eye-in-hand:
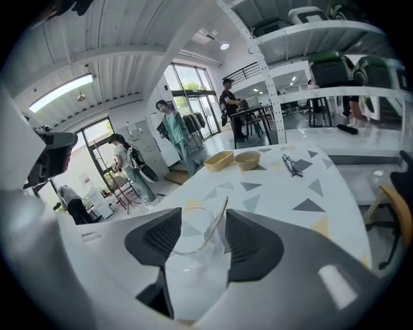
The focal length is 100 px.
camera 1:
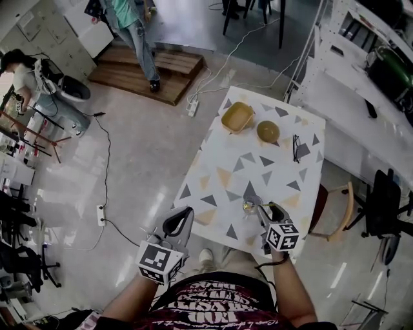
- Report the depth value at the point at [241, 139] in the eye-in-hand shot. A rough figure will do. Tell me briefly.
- Around 2.6 meters.
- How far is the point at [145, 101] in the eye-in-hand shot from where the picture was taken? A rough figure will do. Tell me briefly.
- About 2.6 meters.
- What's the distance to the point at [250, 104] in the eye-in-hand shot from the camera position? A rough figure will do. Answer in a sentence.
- It's about 1.8 meters away.
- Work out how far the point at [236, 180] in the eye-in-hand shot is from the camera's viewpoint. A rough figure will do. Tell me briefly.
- 0.4 meters, roughly.
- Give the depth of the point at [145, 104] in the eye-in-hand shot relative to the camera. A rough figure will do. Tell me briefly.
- Somewhere near 2.6 meters.
